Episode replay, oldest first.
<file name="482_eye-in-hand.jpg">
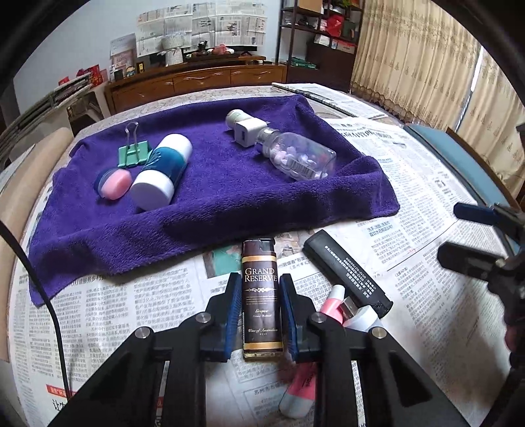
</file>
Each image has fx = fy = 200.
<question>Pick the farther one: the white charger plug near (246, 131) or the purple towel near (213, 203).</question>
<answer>white charger plug</answer>
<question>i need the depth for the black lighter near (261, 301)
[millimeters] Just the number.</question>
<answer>113</answer>
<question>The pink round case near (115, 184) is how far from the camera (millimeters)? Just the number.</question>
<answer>155</answer>
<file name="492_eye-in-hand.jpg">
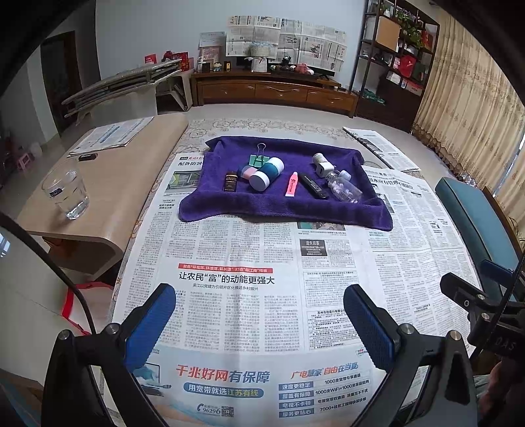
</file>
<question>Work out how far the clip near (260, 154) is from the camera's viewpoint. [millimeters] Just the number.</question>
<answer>450</answer>
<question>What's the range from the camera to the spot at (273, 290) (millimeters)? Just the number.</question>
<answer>260</answer>
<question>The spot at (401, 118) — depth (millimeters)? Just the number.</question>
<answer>1923</answer>
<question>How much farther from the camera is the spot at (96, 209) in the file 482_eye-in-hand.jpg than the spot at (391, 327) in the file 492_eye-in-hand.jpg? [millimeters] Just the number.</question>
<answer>91</answer>
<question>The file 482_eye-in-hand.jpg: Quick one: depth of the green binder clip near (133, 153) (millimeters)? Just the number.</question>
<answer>191</answer>
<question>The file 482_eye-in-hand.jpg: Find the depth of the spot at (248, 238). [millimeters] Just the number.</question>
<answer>144</answer>
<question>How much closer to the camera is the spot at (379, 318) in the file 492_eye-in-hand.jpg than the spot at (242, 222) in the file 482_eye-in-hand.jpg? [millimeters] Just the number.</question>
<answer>62</answer>
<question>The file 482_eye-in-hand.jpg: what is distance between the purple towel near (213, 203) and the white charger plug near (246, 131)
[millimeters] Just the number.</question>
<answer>123</answer>
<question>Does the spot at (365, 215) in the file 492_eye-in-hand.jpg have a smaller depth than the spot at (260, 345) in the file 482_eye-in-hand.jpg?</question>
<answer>No.</answer>
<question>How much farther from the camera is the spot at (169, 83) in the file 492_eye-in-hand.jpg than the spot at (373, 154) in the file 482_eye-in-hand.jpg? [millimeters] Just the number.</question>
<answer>1276</answer>
